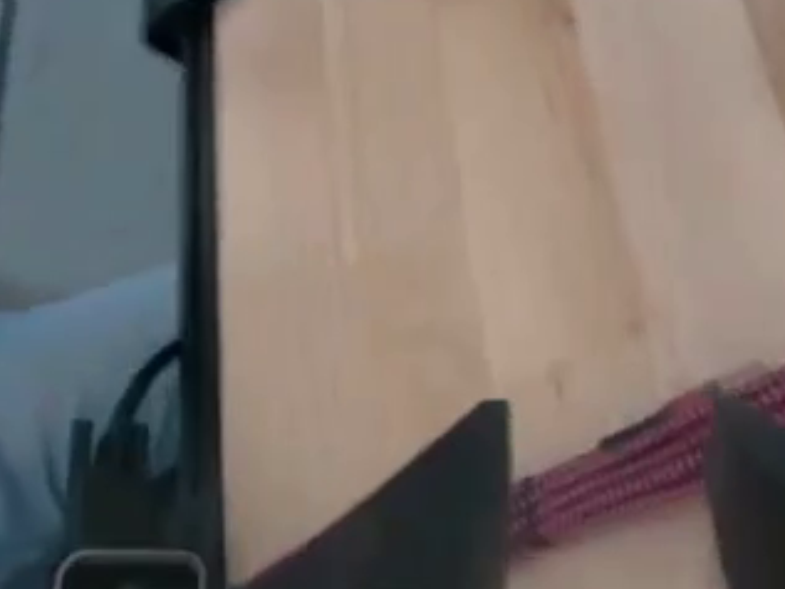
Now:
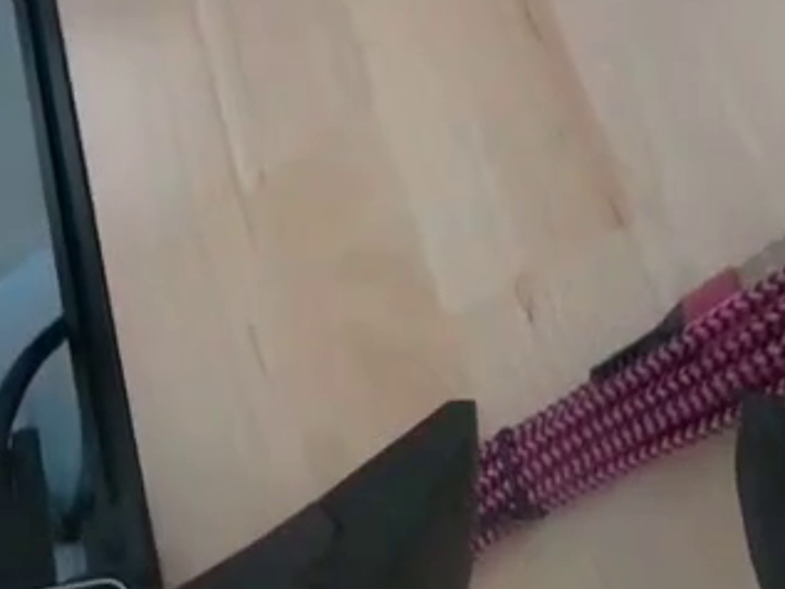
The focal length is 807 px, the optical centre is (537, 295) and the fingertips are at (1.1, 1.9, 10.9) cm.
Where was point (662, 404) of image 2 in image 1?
[648, 470]
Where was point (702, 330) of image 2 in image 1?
[684, 420]
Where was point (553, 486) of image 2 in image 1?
[560, 524]
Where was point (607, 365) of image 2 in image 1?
[613, 437]
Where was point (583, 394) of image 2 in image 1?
[591, 457]
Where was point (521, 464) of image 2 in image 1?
[537, 504]
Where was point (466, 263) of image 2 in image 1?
[516, 347]
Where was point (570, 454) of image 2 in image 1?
[576, 500]
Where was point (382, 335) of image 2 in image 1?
[438, 391]
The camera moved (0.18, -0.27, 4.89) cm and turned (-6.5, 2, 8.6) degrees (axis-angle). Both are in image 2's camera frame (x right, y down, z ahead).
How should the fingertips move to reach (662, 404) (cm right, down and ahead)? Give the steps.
Match in image 1: (648, 470)
Lens distortion: small
Corrected for the turn = (648, 470) rotated by (6.5, -2, -8.6) degrees = (635, 360)
Shift in y = 360 - 404 = -44 px
Pixels from centre = 360 - 295 = 65 px
Depth = (focal length * move down - pixels from centre * move ahead) / shift = (807 * (-0.27) - 65 * 4.89) / (-44) = (-217.89 - 317.85) / (-44) = -535.74 / (-44) = 12.2 cm
Right of the camera = (x - centre x) * depth / focal length = (662 - 537) * 12.2 / 807 = 1.9 cm
Down from the camera = (y - centre y) * depth / focal length = (404 - 295) * 12.2 / 807 = 1.6 cm
From the fingertips = (right, down, depth) - fingertips = (1.9, 1.6, 12.2) - (1.1, 1.9, 10.9) = (0.8, -0.3, 1.3) cm
Between the fingers? maybe
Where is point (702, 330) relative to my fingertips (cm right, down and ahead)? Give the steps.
Match in image 1: (684, 420)
Lens distortion: small
Corrected for the turn = (684, 420) rotated by (6.5, -2, -8.6) degrees = (664, 307)
Shift in x = 664 - 702 = -38 px
Pixels from centre = 664 - 537 = 127 px
Depth = (focal length * move right - pixels from centre * move ahead) / shift = (807 * 0.18 - 127 * 4.89) / (-38) = (145.26 - 621.03) / (-38) = -475.77 / (-38) = 12.5 cm
Right of the camera = (x - centre x) * depth / focal length = (702 - 537) * 12.5 / 807 = 2.6 cm
Down from the camera = (y - centre y) * depth / focal length = (330 - 295) * 12.5 / 807 = 0.5 cm
From the fingertips = (right, down, depth) - fingertips = (2.6, 0.5, 12.5) - (1.1, 1.9, 10.9) = (1.5, -1.4, 1.6) cm
Between the fingers? no
